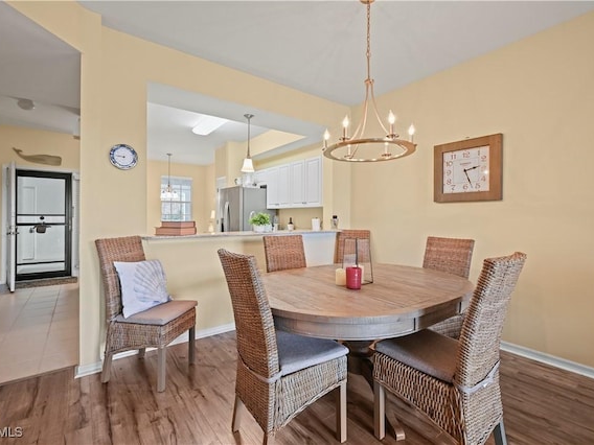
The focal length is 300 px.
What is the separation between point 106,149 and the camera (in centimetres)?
236

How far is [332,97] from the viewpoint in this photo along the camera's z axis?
3.84 metres

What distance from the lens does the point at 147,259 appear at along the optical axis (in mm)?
2572

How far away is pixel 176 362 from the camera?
7.94ft

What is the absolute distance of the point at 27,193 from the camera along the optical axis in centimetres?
520

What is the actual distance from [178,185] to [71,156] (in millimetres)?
3149

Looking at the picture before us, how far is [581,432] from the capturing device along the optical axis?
5.64ft

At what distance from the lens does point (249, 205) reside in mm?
5466

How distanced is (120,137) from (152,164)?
19.6ft

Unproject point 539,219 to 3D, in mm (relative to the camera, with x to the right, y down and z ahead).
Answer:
(1981, -22, 2580)

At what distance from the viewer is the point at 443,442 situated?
5.29ft

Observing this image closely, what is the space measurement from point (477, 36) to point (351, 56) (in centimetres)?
103

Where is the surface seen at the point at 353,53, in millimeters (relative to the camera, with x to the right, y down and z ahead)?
(518, -1550, 2817)

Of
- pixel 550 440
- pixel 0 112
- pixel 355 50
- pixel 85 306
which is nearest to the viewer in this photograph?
pixel 550 440

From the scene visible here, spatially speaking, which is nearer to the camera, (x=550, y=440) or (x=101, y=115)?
(x=550, y=440)

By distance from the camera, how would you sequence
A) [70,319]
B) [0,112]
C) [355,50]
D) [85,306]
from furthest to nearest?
[0,112], [70,319], [355,50], [85,306]

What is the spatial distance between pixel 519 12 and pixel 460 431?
9.22ft

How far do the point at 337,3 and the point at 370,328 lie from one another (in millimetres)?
2171

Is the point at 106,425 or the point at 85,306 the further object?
the point at 85,306

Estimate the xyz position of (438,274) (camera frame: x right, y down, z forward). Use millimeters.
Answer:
(1046, 383, 2301)

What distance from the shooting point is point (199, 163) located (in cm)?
840

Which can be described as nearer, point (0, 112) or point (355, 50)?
point (355, 50)

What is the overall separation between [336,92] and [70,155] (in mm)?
4799
